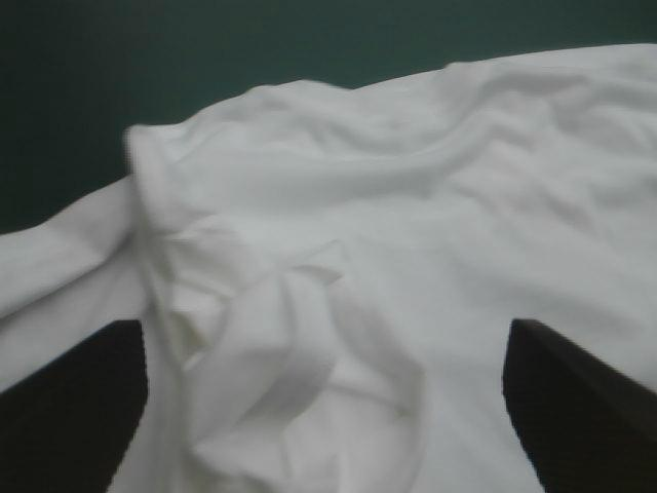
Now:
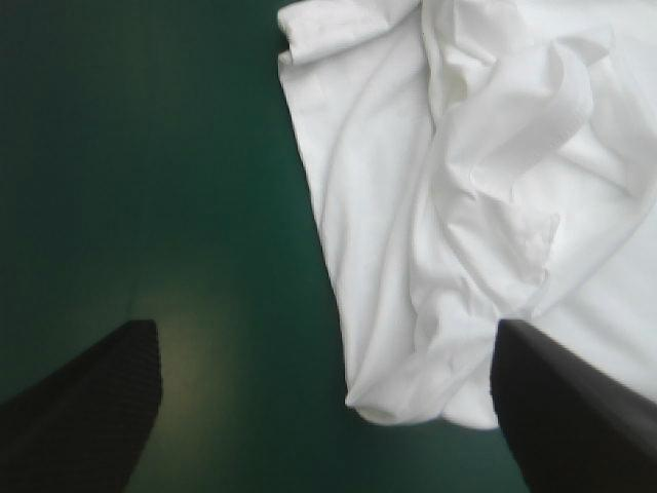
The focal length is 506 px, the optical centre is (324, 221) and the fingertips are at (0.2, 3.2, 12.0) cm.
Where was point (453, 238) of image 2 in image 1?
out of view
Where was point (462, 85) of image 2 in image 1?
[196, 333]
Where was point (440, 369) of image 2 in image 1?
out of view
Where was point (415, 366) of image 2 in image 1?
out of view
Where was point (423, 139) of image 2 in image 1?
[169, 389]
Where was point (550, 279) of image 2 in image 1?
out of view
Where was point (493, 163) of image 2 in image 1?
[250, 426]
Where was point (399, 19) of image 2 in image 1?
[114, 248]
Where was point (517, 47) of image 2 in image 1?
[251, 276]
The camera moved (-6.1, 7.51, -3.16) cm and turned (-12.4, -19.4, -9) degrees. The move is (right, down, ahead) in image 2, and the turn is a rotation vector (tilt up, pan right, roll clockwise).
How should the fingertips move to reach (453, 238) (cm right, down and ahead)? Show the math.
Match in image 1: out of view, so can't triangulate
Depth by eye ≈ 27.3 cm
Right of the camera = (x - centre x) * depth / focal length = (453 - 324) * 27.3 / 506 = 7.0 cm
Down from the camera = (y - centre y) * depth / focal length = (238 - 221) * 27.3 / 506 = 0.9 cm
From the fingertips = (right, down, depth) - fingertips = (7.0, 0.9, 27.3) - (0.2, 3.2, 12.0) = (6.8, -2.3, 15.3) cm
If I closed now, would that point be between the fingertips? no
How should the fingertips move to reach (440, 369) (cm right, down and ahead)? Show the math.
Match in image 1: out of view, so can't triangulate
Depth by eye ≈ 25.3 cm
Right of the camera = (x - centre x) * depth / focal length = (440 - 324) * 25.3 / 506 = 5.8 cm
Down from the camera = (y - centre y) * depth / focal length = (369 - 221) * 25.3 / 506 = 7.4 cm
From the fingertips = (right, down, depth) - fingertips = (5.8, 7.4, 25.3) - (0.2, 3.2, 12.0) = (5.6, 4.2, 13.3) cm
If I closed now, would that point be between the fingertips? no
